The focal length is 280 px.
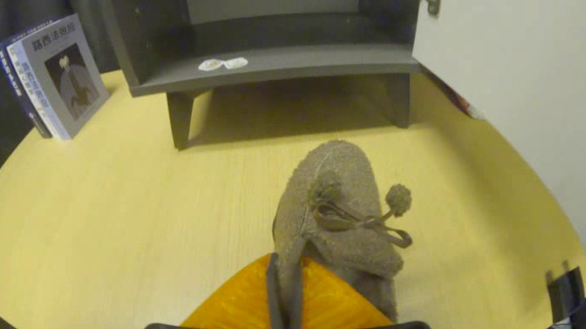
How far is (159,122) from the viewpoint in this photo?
0.44 m

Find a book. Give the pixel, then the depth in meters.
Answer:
(58, 74), 0.348 meters

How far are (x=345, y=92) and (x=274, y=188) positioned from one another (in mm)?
263

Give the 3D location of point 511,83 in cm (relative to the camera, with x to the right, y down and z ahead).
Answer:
(17.2, -7.0, 15.9)

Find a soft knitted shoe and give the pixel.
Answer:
(337, 209)

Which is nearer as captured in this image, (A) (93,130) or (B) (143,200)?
(B) (143,200)

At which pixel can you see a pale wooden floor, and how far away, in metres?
(96,234), 0.271 metres

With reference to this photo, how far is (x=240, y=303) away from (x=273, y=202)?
0.687ft

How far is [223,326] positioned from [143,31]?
0.35m

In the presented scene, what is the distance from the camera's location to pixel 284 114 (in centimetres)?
43.3

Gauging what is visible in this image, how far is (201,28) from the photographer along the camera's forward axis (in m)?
0.44

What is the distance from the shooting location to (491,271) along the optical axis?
0.21 metres

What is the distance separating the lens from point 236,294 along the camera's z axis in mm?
105

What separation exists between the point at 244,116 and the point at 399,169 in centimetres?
25.4

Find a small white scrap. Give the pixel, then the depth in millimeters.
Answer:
(218, 63), 298 millimeters

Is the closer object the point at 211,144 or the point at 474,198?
the point at 474,198

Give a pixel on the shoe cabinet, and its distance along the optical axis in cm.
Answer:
(265, 6), 47.0 cm

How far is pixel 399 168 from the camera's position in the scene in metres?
0.33

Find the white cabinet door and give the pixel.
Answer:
(536, 57)

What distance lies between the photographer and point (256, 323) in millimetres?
84

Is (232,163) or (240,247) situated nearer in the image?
(240,247)

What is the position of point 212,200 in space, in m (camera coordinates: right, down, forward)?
(-0.093, 0.049, 0.311)

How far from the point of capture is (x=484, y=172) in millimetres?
315
